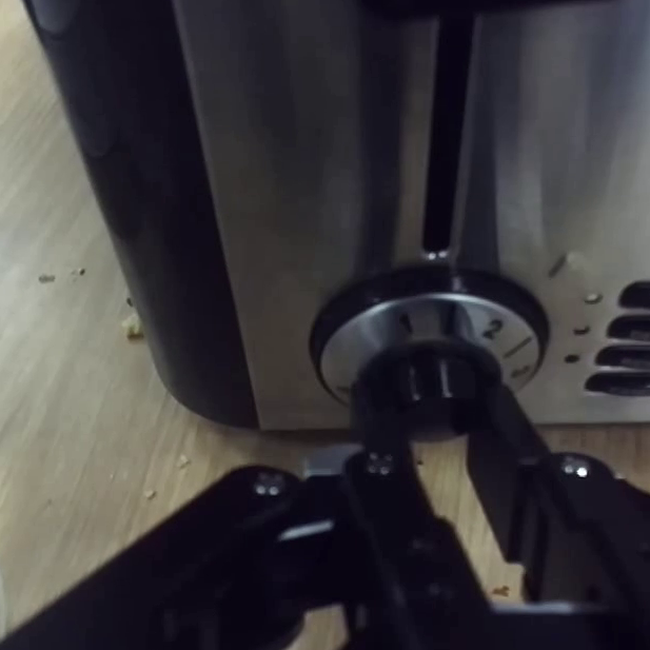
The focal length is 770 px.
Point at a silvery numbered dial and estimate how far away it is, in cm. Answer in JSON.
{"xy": [351, 342], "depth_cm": 15.6}
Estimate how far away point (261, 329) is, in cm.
16.7
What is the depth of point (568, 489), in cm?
12.2
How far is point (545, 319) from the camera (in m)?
0.160
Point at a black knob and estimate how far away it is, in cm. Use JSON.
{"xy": [434, 373], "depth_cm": 15.3}
